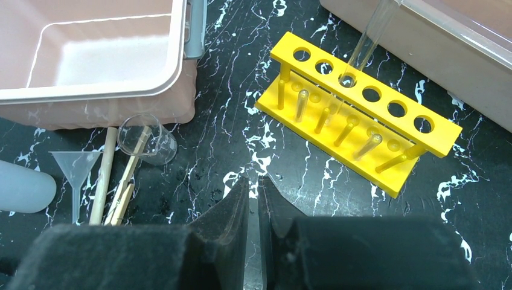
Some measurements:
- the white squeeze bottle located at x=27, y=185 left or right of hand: left
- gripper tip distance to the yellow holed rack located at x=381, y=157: 10.6 inches
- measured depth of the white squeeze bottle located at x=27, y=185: 13.1 inches
